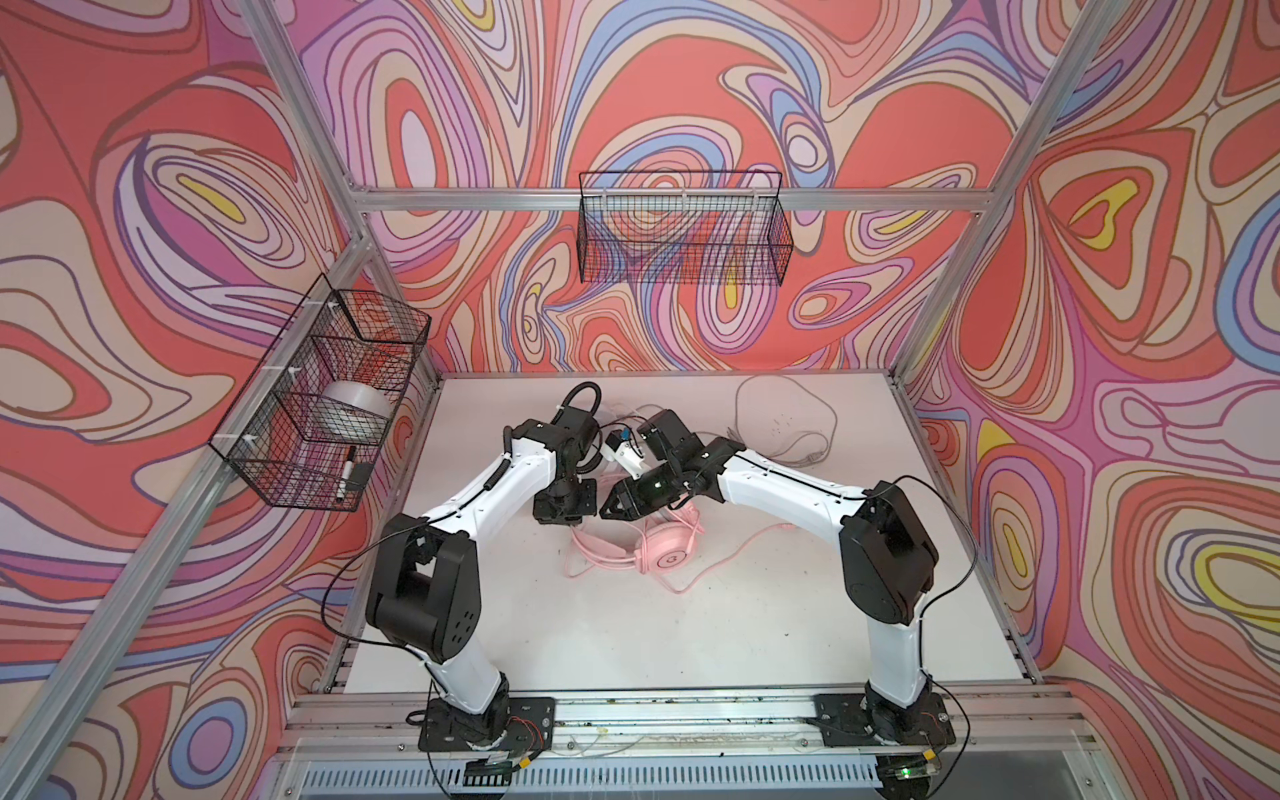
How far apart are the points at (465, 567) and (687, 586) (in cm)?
52.6
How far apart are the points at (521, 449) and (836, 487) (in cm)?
37.8
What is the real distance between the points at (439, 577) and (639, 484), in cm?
37.1
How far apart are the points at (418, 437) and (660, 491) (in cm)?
70.2
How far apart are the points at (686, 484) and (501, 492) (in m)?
0.249
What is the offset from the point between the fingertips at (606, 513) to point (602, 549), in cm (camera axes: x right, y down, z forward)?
-0.3, 5.3, -4.1
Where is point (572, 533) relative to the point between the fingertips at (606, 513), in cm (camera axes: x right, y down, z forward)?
-5.6, 3.1, -2.0
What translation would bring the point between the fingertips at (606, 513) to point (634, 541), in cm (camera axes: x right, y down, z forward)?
4.9, 4.1, -3.6
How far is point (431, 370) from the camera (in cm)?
122.8
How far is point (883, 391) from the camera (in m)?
1.227
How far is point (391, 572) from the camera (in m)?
0.468
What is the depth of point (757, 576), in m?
0.911
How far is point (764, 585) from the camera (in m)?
0.896
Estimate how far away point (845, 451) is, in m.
1.095
